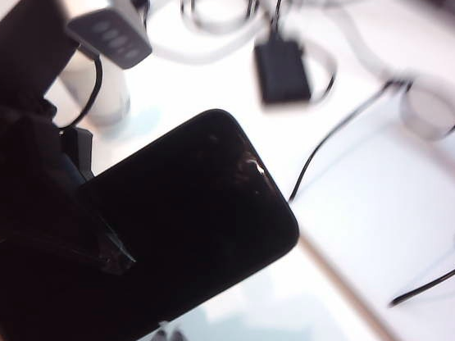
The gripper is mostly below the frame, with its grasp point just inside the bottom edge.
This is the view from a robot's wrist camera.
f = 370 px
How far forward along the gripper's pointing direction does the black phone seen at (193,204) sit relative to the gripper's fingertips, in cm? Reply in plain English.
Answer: In the pointing direction, the distance still to close between the jaws and the black phone seen at (193,204) is 7.2 centimeters.
